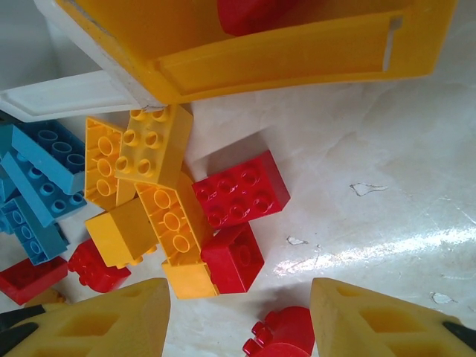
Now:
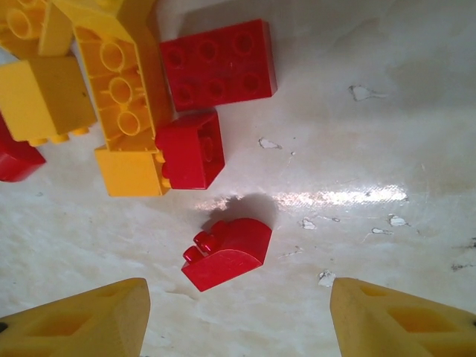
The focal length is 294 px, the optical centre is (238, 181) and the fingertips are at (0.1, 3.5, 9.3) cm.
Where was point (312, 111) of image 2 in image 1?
[324, 210]
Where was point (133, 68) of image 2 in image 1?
[178, 203]
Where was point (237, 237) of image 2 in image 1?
[285, 329]
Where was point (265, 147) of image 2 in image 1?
[294, 244]
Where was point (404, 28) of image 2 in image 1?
[380, 134]
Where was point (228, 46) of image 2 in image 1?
[239, 181]
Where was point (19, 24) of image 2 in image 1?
[103, 187]
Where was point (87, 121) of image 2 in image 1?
[153, 243]
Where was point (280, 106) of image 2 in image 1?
[296, 209]
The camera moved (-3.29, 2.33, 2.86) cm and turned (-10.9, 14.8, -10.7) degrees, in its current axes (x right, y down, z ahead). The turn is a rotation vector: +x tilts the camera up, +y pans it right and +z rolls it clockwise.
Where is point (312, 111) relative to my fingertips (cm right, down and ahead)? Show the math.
Same point in image 1: (324, 210)
Lens distortion: small
With the camera's turn undone = (324, 210) rotated by (10.9, -14.8, 10.7) degrees = (244, 162)
Disparity in x = 244 - 312 = -68 px
Pixels from centre = 244 - 238 = 6 px
Depth = (focal length * move right - pixels from centre * move ahead) / disparity = (294 * (-3.29) - 6 * 2.86) / (-68) = (-967.26 - 17.16) / (-68) = -984.42 / (-68) = 14.5 cm
Right of the camera = (x - centre x) * depth / focal length = (312 - 238) * 14.5 / 294 = 3.6 cm
Down from the camera = (y - centre y) * depth / focal length = (111 - 181) * 14.5 / 294 = -3.5 cm
From the fingertips = (right, down, depth) - fingertips = (3.6, -3.5, 14.5) - (0.1, 3.5, 9.3) = (3.5, -7.0, 5.2) cm
Between the fingers? no
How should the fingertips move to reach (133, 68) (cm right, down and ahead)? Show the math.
Same point in image 1: (178, 203)
Lens distortion: small
With the camera's turn undone = (178, 203) rotated by (10.9, -14.8, 10.7) degrees = (94, 126)
Disparity in y = 126 - 68 = 58 px
Pixels from centre = 126 - 181 = -55 px
Depth = (focal length * move down - pixels from centre * move ahead) / disparity = (294 * 2.33 - (-55) * 2.86) / 58 = (685.02 - (-157.3)) / 58 = 842.32 / 58 = 14.5 cm
Right of the camera = (x - centre x) * depth / focal length = (133 - 238) * 14.5 / 294 = -5.2 cm
Down from the camera = (y - centre y) * depth / focal length = (68 - 181) * 14.5 / 294 = -5.6 cm
From the fingertips = (right, down, depth) - fingertips = (-5.2, -5.6, 14.5) - (0.1, 3.5, 9.3) = (-5.3, -9.1, 5.2) cm
Between the fingers? no
